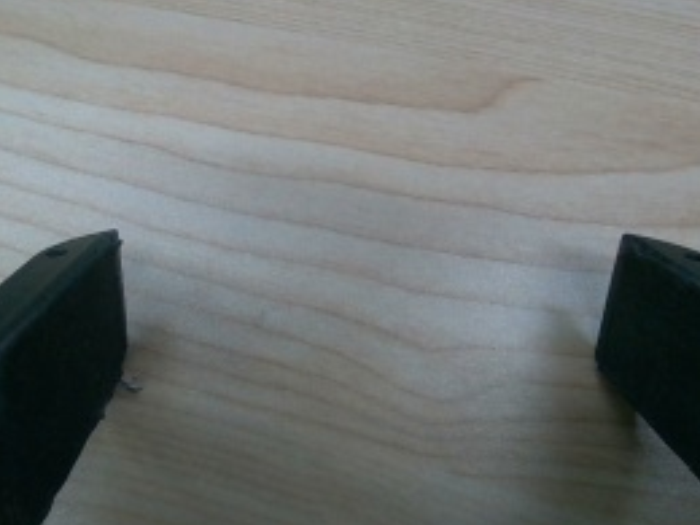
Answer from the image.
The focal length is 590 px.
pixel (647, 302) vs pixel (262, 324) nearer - pixel (647, 302)
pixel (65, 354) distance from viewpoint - 7.0 centimeters
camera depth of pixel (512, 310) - 10.9 centimeters
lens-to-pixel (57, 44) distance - 12.9 centimeters
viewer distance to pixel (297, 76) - 12.9 centimeters
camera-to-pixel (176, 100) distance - 12.4 centimeters
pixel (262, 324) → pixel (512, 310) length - 4.5 centimeters
